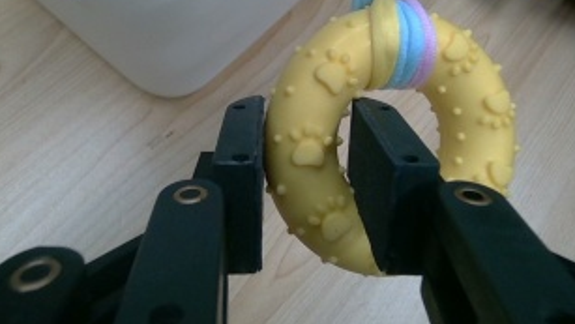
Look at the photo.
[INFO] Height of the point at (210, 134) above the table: 0.0 cm
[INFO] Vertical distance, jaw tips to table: 14.4 cm
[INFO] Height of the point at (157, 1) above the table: 11.5 cm
